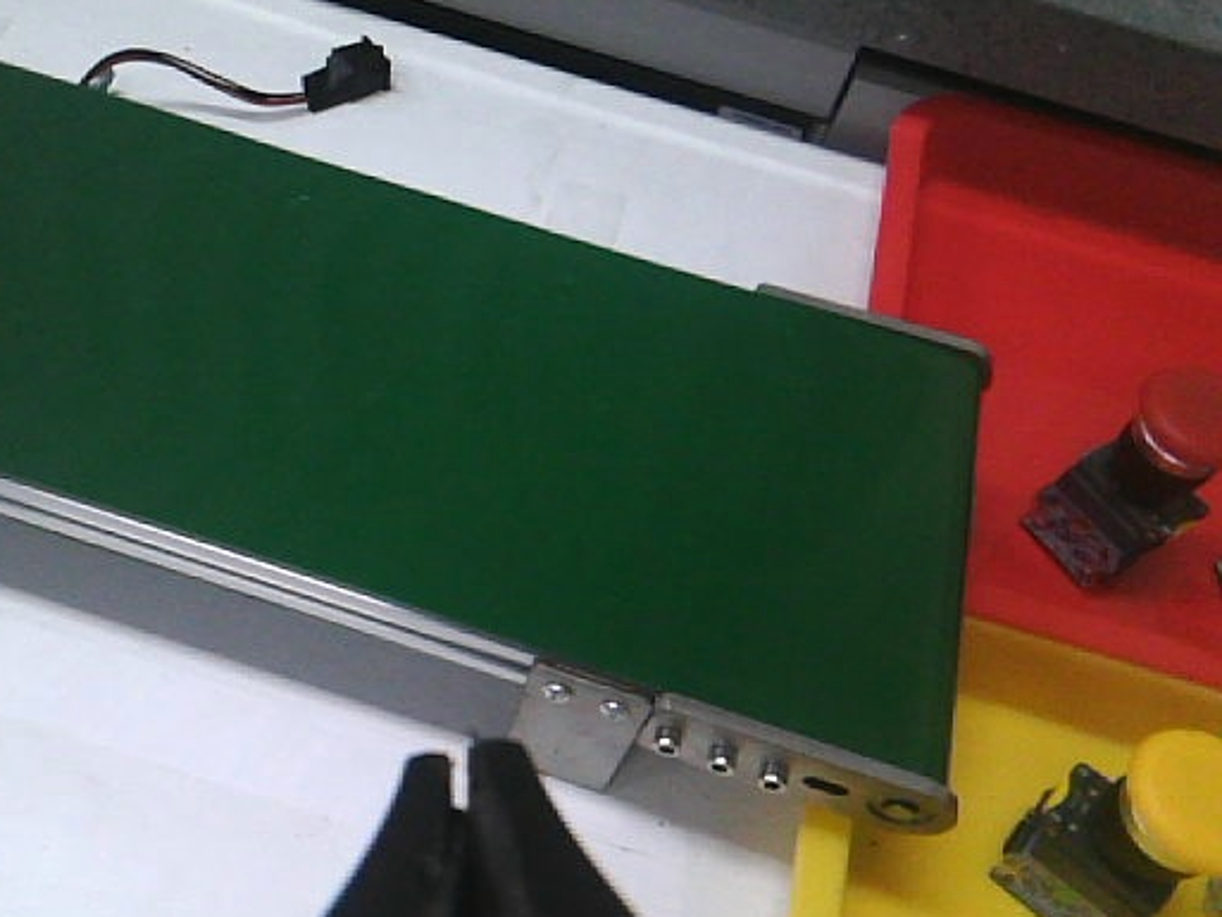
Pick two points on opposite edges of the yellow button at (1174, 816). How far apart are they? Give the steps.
Actual size ≈ 3.4 cm
Edge pixels: (1174, 732), (1174, 868)
Size in pixels = 868 - 732 = 136 px
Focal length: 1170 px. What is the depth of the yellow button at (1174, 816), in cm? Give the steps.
Depth = focal length * actual size / size in pixels = 1170 * 3.4 / 136 = 29.2 cm
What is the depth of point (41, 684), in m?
0.365
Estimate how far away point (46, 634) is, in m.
0.374
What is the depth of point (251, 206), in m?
0.383
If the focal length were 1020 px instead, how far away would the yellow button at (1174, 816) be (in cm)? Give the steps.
Depth = focal length * actual size / size in pixels = 1020 * 3.4 / 136 = 25.5 cm
